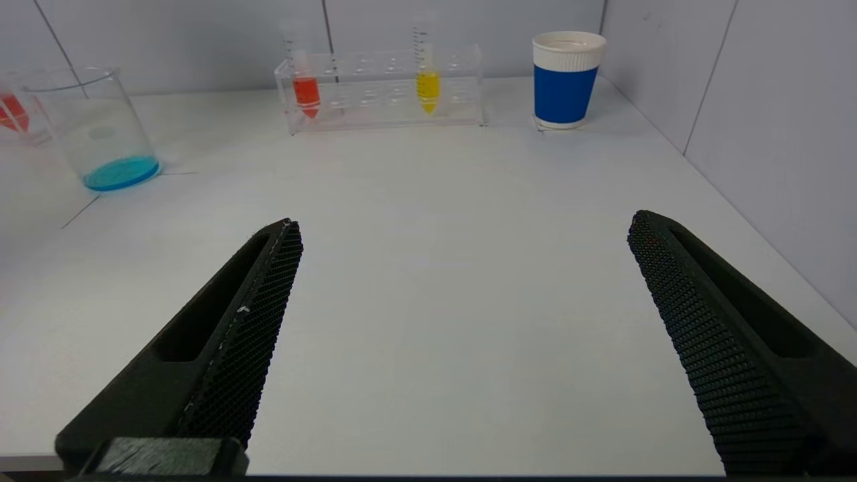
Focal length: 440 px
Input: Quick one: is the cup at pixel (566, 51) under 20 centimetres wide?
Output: Yes
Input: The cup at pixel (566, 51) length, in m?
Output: 0.109 metres
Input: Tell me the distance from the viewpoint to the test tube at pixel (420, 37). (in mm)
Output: 484 millimetres
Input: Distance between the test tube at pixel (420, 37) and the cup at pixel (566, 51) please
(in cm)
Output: 15.9 centimetres
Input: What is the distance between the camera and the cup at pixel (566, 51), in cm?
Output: 43.9 centimetres
